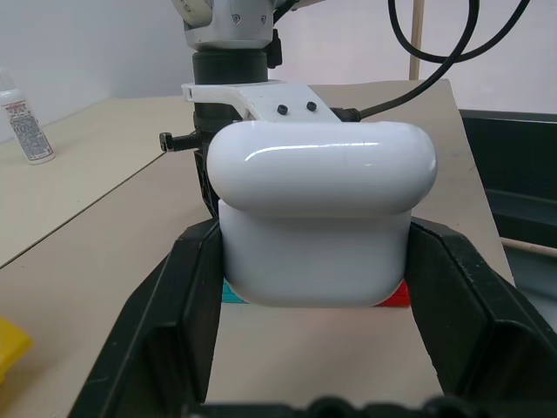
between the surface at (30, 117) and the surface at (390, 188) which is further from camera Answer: I'd go with the surface at (30, 117).
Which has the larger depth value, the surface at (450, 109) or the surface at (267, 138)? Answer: That's the surface at (450, 109).
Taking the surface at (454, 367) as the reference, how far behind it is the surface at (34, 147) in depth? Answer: About 0.423 metres further away.
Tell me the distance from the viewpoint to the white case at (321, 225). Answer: It's 0.084 metres away.
